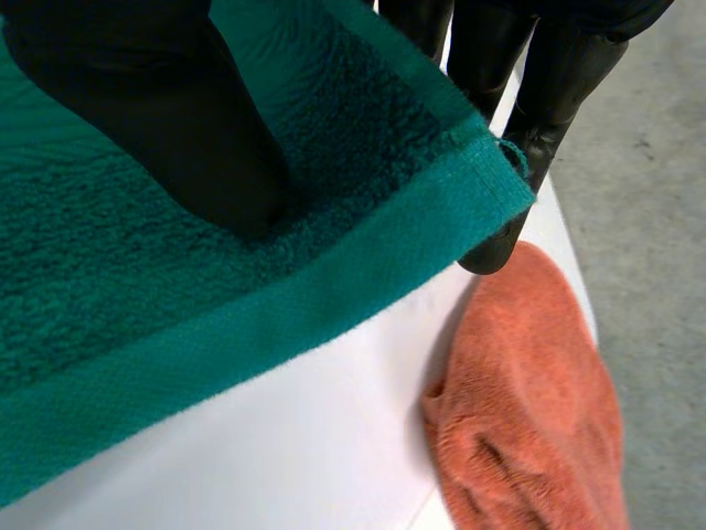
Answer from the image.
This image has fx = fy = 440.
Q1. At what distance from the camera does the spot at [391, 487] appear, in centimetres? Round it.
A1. 22

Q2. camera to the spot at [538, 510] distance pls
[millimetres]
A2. 217

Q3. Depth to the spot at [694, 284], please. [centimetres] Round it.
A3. 52

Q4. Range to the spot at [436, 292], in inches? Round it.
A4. 11

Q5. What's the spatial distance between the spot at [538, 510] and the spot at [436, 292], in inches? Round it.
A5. 5

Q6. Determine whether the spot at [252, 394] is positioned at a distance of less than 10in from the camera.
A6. yes

